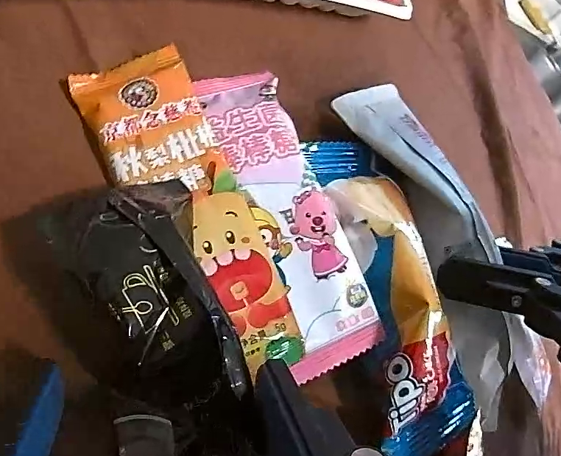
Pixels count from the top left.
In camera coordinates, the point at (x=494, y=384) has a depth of 20.0 cm.
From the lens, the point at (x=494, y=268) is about 18.5 cm away.
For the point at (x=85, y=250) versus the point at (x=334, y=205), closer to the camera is the point at (x=85, y=250).
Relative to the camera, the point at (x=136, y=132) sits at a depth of 15.8 cm.
